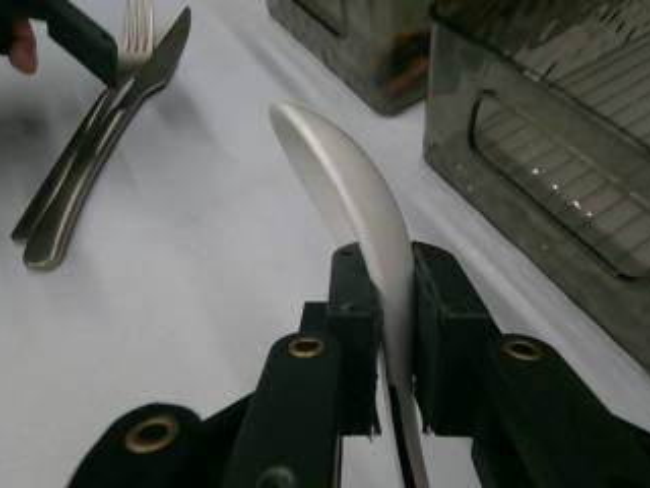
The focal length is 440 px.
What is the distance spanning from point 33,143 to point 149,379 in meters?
0.180

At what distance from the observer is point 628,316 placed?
14.8 cm

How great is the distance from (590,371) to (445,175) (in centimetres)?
10.3

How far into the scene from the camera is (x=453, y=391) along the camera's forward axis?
0.071 m

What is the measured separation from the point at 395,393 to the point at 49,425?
0.154 m

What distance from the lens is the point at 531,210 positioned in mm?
167

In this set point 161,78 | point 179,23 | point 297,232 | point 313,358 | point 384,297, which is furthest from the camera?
point 179,23

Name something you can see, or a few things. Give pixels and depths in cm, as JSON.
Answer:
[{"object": "white spoon", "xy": [352, 204], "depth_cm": 9.0}, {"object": "ribbed floor", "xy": [646, 112], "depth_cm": 22.4}]

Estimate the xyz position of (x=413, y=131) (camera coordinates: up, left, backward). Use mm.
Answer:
(61, -48, -238)

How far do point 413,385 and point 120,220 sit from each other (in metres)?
0.191

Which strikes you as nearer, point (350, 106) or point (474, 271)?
point (474, 271)

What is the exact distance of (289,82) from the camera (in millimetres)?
275

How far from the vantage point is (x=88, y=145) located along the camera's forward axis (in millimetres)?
257

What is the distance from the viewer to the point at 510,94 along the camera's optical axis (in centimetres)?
14.7

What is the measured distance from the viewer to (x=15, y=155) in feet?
0.873

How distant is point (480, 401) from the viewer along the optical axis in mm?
70

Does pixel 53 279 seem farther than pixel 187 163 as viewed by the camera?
No

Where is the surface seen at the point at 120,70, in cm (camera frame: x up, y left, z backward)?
(11.4, 13.4, -29.6)
